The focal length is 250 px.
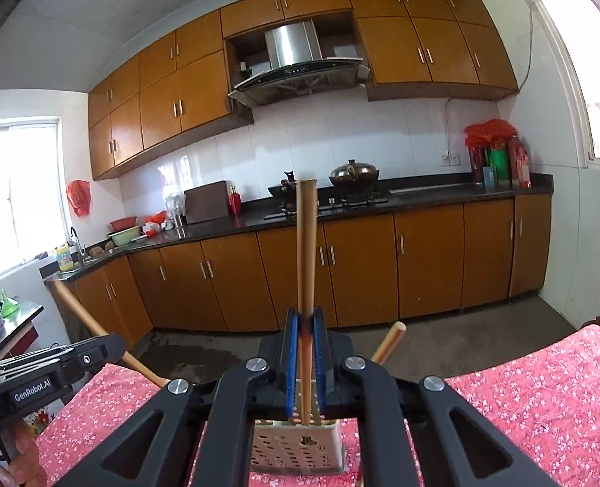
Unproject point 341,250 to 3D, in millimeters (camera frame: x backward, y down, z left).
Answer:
(-1348, 38, -223)

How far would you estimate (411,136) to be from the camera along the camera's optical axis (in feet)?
5.273

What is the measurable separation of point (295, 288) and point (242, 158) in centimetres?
110.8

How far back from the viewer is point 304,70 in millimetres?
1228

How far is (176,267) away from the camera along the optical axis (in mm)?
1571

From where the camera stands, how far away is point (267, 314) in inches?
60.87

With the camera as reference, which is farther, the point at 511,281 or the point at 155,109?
the point at 155,109

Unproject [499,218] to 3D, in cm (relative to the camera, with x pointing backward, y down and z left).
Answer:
(-111.8, -15.5, -113.9)

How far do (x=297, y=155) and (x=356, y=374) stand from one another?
1864 millimetres

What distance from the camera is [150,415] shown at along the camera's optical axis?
0.050 meters

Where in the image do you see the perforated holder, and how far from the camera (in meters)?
[298, 448], 0.198 meters

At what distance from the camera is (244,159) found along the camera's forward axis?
1879 millimetres

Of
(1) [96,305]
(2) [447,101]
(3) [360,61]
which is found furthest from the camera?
(2) [447,101]

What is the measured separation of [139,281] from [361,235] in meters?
1.674

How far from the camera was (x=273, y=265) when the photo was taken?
1.438m

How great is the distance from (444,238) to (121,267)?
219.4cm

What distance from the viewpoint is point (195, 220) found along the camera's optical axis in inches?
78.14

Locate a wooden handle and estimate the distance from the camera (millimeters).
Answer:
[388, 343], 133 millimeters

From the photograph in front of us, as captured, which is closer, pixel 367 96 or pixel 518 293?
pixel 518 293
